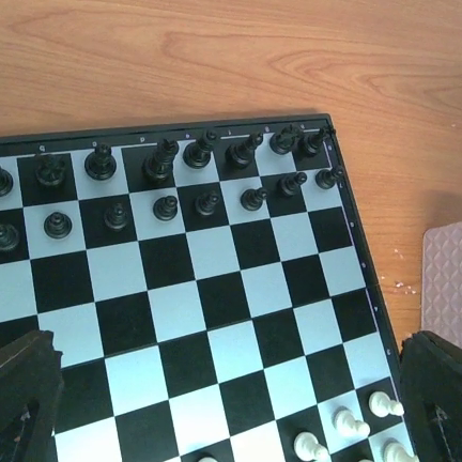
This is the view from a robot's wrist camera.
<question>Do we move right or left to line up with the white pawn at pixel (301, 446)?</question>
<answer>Right.</answer>
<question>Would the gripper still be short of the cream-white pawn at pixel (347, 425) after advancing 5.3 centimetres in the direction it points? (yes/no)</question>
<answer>Yes.</answer>
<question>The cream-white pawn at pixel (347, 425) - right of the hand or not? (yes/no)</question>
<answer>Yes.</answer>
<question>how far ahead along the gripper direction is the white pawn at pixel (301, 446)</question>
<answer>100 millimetres.</answer>
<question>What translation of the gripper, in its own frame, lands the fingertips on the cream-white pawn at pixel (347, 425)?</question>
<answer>Right by 76 millimetres, down by 170 millimetres, forward by 115 millimetres.</answer>
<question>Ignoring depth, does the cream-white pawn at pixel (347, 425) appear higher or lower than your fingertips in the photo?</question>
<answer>Lower.</answer>
